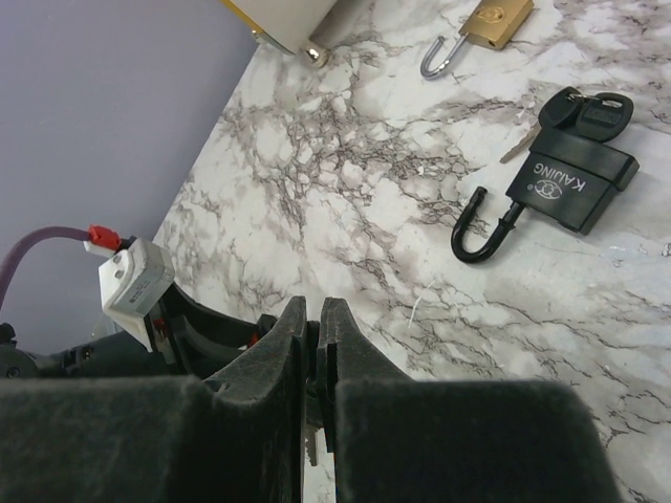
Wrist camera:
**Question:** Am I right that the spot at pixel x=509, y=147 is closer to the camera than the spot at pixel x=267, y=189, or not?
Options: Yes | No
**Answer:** Yes

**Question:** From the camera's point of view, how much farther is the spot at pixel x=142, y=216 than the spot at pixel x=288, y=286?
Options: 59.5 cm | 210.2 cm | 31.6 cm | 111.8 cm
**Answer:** 31.6 cm

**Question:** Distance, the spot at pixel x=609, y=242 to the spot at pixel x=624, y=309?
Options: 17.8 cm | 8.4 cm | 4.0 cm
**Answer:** 4.0 cm

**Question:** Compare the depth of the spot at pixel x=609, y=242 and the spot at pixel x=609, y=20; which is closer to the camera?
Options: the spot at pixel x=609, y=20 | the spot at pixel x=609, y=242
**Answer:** the spot at pixel x=609, y=242

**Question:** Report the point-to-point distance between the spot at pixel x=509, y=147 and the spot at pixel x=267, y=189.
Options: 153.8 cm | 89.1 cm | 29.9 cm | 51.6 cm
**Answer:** 29.9 cm

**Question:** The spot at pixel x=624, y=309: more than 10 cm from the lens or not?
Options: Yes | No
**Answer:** Yes

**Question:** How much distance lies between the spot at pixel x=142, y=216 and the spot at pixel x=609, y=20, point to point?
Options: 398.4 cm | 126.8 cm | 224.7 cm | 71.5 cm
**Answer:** 71.5 cm

